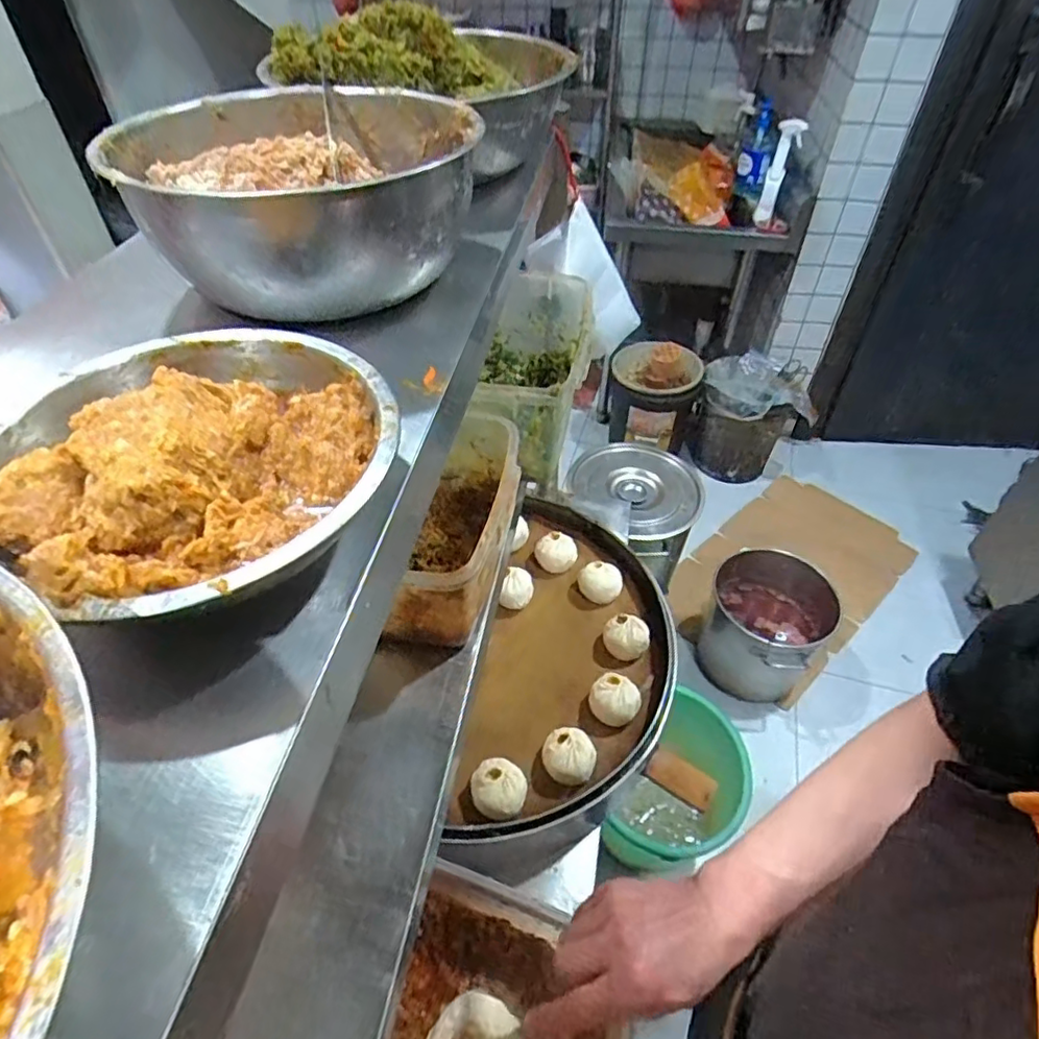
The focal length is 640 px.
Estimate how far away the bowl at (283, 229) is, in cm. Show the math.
Endpoints: (85, 154), (474, 154)
Actual span: about 24.5 cm
Apparent span = 474 - 85 = 389 px
Depth = focal length * actual span / apparent span = 640 * 24.5 / 389 = 40.3 cm
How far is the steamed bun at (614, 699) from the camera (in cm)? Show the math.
Endpoints: (614, 672), (614, 728)
Actual span: about 6.6 cm
Apparent span = 728 - 672 = 56 px
Depth = focal length * actual span / apparent span = 640 * 6.6 / 56 = 75.4 cm
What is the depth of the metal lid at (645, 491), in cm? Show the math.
Endpoints: (567, 491), (705, 491)
Actual span: about 27.6 cm
Apparent span = 705 - 567 = 138 px
Depth = focal length * actual span / apparent span = 640 * 27.6 / 138 = 128.0 cm
